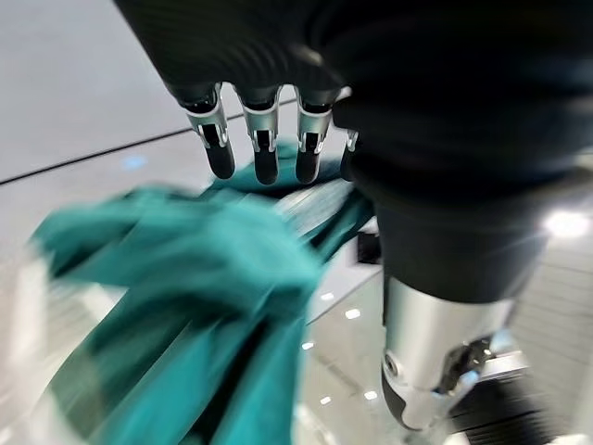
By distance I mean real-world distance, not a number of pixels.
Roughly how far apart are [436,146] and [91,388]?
161 millimetres

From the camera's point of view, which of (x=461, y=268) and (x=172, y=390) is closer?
(x=461, y=268)

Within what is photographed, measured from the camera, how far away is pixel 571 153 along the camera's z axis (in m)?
0.050

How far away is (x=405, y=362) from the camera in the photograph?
0.336 ft

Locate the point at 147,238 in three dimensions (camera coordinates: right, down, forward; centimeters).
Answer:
(-8.1, -0.1, 15.3)

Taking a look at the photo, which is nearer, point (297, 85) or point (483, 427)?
point (297, 85)

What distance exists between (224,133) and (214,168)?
2.2cm

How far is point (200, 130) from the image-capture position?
14.1 cm

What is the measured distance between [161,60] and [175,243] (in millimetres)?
107

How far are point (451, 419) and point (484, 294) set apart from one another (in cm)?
20.3

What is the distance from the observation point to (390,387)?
0.390 feet

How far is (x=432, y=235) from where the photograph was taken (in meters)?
0.063

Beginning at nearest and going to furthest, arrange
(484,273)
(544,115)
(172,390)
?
(544,115) → (484,273) → (172,390)

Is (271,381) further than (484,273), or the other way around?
(271,381)

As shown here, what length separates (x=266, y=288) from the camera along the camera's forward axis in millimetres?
175

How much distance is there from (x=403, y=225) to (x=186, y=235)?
0.131m

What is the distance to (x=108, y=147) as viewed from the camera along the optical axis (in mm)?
519

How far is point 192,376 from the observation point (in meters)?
0.148

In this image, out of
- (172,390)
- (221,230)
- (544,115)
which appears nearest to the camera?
(544,115)

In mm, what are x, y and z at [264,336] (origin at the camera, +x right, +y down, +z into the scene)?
(-22, 57, 171)

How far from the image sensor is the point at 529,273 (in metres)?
0.069

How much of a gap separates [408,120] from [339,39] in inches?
0.76

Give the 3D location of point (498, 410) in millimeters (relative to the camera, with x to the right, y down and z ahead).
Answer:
(139, 120, 204)
